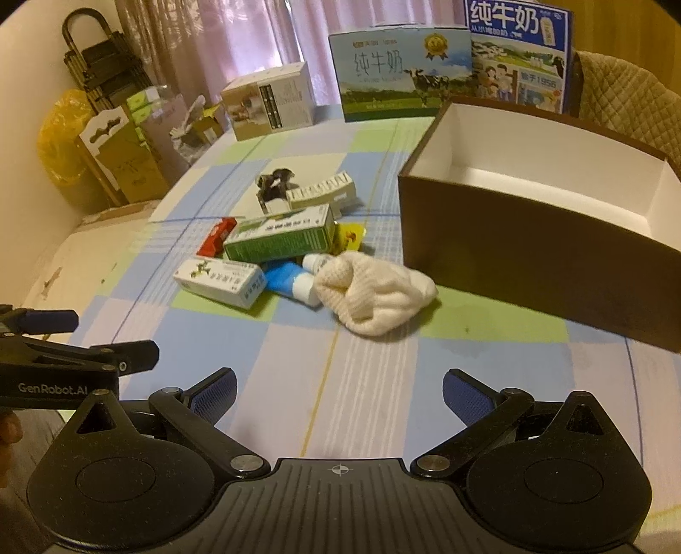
1. Measured horizontally, which side edge of the photo is a longer distance from the white ointment box near (219, 284): left or right?
right
2. Would someone who claims the white ointment box near (219, 284) lies right of the image centre be mistaken?
yes
